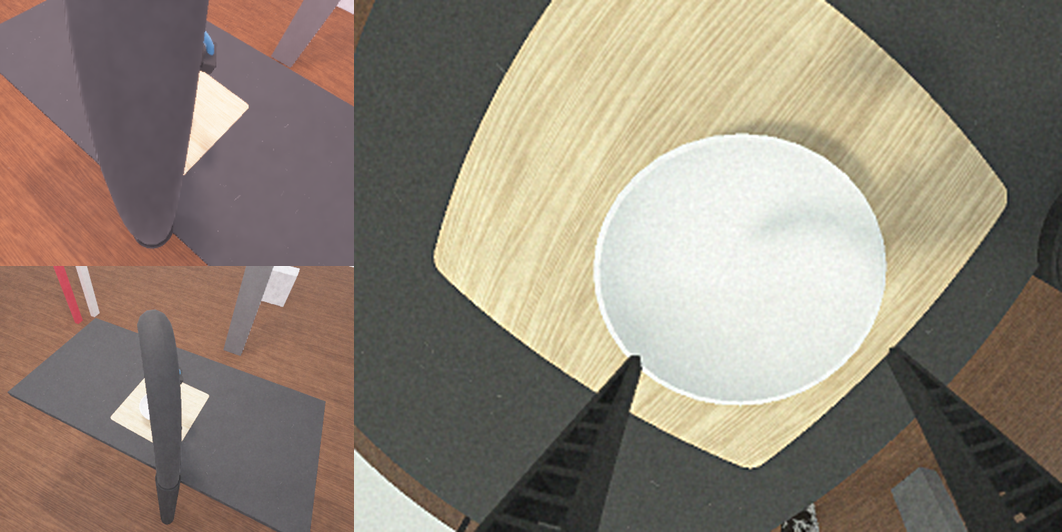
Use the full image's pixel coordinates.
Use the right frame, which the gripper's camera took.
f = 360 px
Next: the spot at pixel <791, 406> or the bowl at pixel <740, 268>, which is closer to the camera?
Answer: The bowl at pixel <740, 268> sits closer.
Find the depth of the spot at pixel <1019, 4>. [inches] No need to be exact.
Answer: Estimated at 5 inches.
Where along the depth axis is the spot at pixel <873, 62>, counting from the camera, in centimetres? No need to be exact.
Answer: I'd estimate 17 centimetres.
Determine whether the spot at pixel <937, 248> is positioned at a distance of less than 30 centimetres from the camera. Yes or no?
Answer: Yes.
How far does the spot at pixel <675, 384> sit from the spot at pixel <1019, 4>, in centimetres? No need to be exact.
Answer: About 35 centimetres apart.
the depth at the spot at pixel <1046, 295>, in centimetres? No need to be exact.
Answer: That's 113 centimetres.
